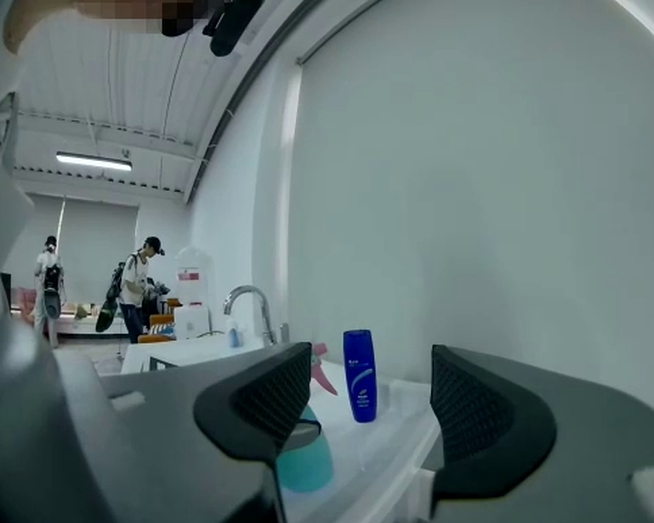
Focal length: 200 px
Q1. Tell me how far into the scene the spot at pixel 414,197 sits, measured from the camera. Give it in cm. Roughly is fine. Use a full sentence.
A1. Measured from the camera, the spot at pixel 414,197 is 48 centimetres away.

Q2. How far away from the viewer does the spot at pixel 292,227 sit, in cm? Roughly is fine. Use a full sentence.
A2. The camera is separated from the spot at pixel 292,227 by 93 centimetres.

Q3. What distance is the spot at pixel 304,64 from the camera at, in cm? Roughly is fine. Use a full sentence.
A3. The spot at pixel 304,64 has a depth from the camera of 107 centimetres.

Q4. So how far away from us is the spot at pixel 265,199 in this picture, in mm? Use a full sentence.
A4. The spot at pixel 265,199 is at a depth of 938 millimetres.

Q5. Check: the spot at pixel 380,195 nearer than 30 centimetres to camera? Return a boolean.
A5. False

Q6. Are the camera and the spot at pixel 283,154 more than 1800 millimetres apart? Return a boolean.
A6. False

